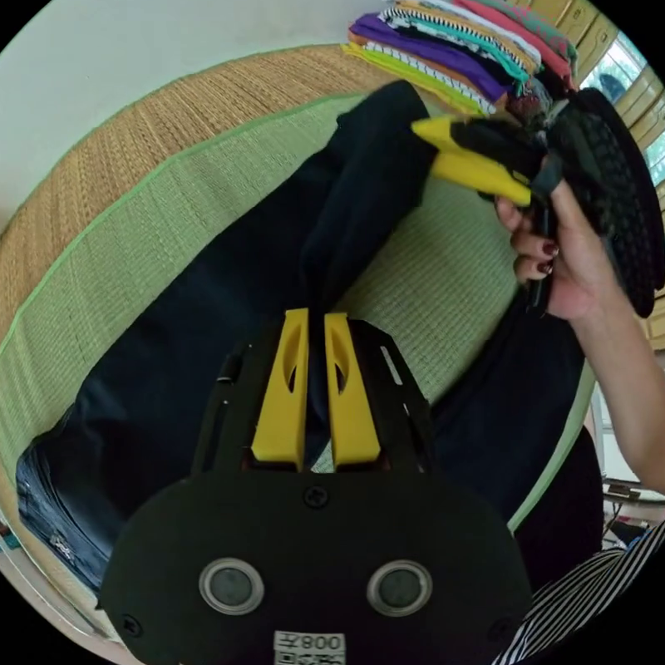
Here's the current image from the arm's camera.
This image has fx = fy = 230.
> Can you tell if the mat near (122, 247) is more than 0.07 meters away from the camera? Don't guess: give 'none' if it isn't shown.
Yes.
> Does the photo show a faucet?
No.
